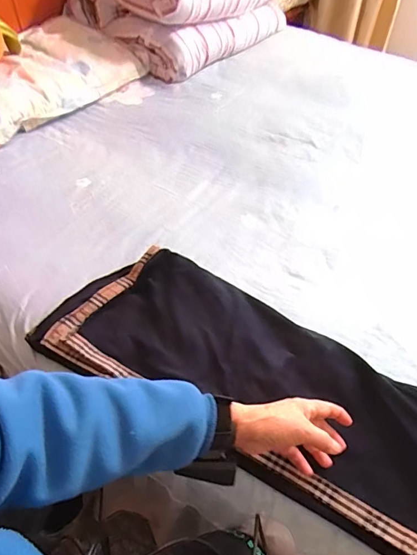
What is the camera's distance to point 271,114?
4.291 ft

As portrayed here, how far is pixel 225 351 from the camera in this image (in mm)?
611

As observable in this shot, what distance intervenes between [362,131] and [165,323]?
0.87 metres

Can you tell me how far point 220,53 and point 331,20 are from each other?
1145 mm

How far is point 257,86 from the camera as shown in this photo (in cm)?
140.8

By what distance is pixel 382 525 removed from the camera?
1.529 ft

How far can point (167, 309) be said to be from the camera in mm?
689

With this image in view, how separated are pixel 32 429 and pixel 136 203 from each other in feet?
2.21

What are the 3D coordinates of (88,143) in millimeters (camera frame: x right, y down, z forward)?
(-315, -350, 1141)

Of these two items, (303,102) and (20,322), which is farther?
(303,102)

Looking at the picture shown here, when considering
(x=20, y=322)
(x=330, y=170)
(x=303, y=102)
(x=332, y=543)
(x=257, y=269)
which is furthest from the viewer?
(x=303, y=102)

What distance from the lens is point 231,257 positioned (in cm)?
82.4

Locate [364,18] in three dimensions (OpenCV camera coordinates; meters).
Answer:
(0.773, -1.272, 2.161)

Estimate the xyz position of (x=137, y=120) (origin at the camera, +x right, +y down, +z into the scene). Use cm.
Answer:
(-20.2, -44.2, 123.3)

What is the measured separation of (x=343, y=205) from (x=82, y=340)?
0.64 meters

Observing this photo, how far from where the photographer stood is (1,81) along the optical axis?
1.15 metres

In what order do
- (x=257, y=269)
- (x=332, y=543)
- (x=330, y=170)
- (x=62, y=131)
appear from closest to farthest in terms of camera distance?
(x=332, y=543)
(x=257, y=269)
(x=330, y=170)
(x=62, y=131)

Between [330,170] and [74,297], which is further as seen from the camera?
[330,170]

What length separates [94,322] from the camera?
69.6cm

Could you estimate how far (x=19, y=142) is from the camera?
1111 mm

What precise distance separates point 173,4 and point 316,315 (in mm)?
1047

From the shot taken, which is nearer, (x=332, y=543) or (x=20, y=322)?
(x=332, y=543)

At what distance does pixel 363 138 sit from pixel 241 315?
0.77 m
